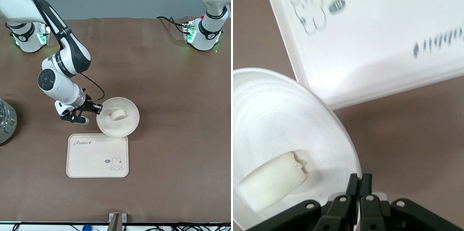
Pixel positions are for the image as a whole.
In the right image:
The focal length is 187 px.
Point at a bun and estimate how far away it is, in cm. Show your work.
Pixel: (272, 179)
Endpoints: (262, 164), (283, 197)
Size in pixels = sqrt((283 - 262)^2 + (197 - 164)^2) = 39 px
Physical size: about 3.7 cm
Distance = focal length * physical size / size in pixels = 187 * 3.7 / 39 = 17.7 cm
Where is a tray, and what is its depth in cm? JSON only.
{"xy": [396, 53], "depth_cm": 25.1}
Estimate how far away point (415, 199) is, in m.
0.294
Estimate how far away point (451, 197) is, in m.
0.274
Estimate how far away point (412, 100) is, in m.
0.261
